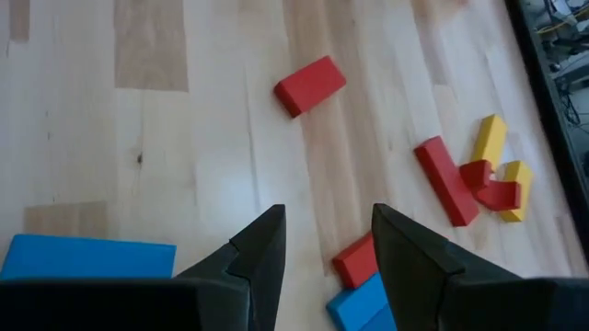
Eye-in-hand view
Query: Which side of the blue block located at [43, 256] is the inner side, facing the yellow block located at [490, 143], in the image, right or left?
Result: right
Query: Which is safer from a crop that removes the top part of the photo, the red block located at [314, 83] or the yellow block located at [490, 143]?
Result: the yellow block
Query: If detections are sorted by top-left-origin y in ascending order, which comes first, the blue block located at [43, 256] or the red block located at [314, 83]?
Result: the red block
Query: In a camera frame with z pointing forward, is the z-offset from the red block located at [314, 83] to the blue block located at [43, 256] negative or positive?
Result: negative
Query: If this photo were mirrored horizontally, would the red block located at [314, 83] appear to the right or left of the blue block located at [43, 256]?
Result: left
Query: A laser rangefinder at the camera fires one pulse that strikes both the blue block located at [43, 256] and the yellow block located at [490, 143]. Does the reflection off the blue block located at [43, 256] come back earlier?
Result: yes
